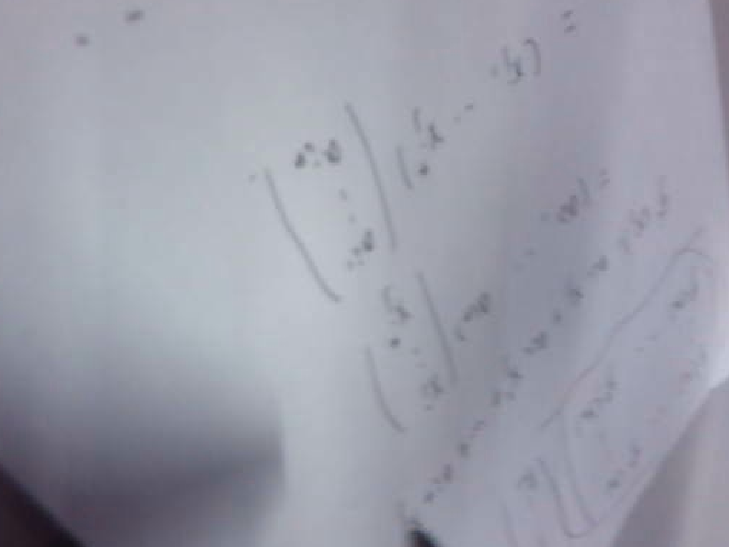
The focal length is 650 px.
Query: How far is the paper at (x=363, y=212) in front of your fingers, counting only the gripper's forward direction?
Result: 47 mm.
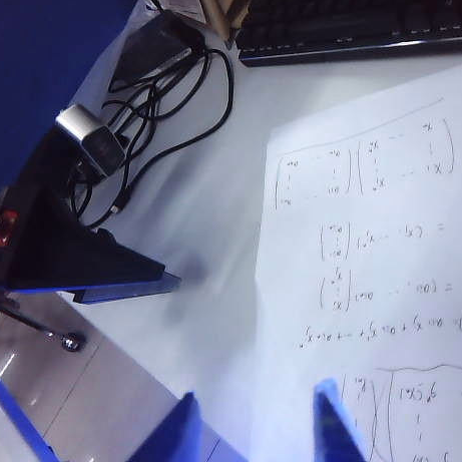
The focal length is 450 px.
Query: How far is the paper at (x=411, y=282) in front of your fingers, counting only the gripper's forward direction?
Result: 178 mm.
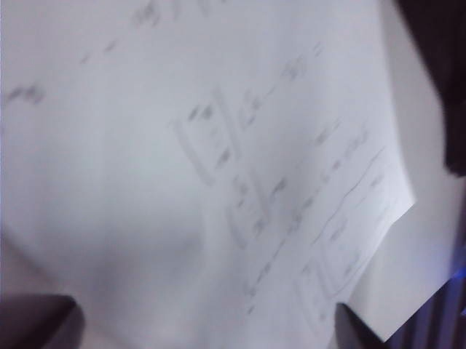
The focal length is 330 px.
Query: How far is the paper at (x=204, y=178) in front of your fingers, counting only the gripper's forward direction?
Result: 43 mm.
